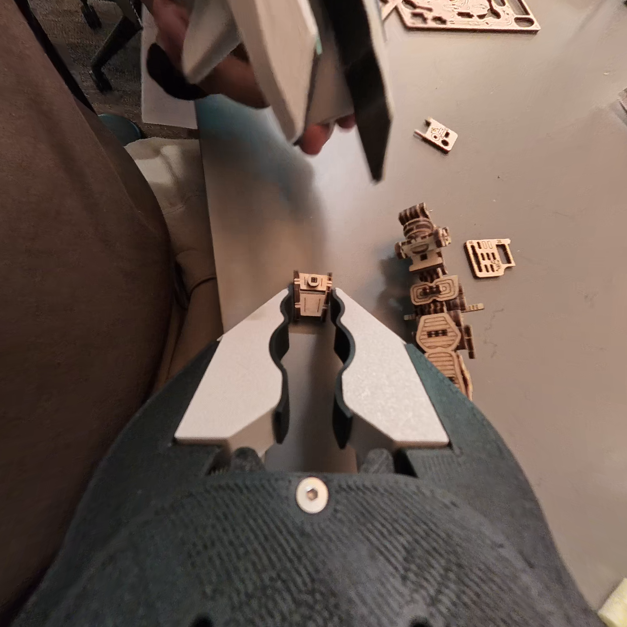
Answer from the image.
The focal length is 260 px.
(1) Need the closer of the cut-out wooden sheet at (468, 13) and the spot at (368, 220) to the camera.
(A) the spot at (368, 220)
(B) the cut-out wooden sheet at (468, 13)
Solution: A
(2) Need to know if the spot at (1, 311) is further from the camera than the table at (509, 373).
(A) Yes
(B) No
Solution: B
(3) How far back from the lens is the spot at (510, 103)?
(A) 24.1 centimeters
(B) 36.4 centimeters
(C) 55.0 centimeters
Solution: A
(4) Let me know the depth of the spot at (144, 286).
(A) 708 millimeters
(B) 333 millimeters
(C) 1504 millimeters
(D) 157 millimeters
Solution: D
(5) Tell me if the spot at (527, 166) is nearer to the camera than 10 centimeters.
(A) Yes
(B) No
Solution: B
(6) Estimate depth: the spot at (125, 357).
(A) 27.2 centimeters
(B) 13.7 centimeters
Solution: B
